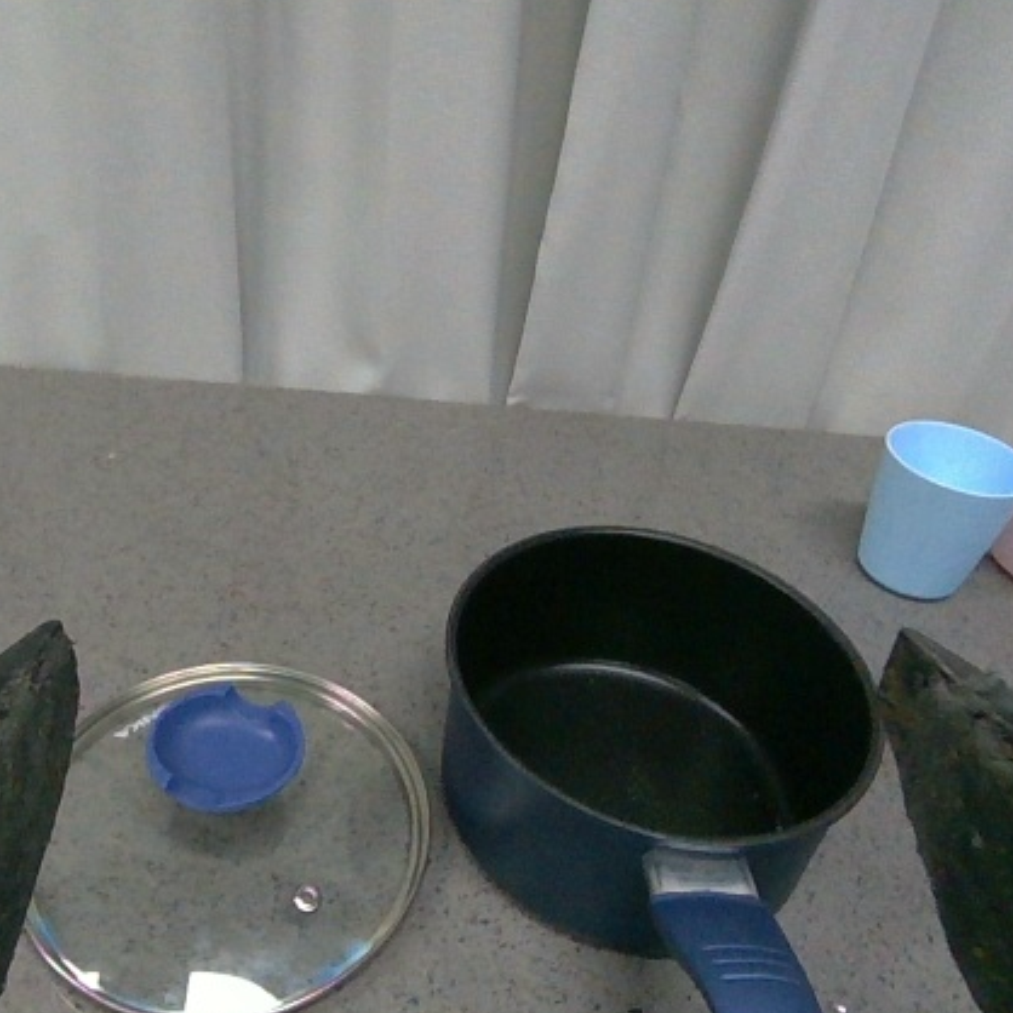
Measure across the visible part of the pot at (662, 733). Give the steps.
Actual size ≈ 17.6 cm
Opposite edges: (621, 948), (689, 542)
Apparent size = √((689 - 621)² + (948 - 542)²) = 412 px
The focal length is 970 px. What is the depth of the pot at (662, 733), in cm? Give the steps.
Depth = focal length × actual size / apparent size = 970 × 17.6 / 412 = 41.4 cm
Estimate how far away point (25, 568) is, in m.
0.539
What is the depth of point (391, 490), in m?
0.620
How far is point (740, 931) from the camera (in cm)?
28.5
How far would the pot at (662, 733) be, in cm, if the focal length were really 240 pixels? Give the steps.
Depth = focal length × actual size / apparent size = 240 × 17.6 / 412 = 10.3 cm
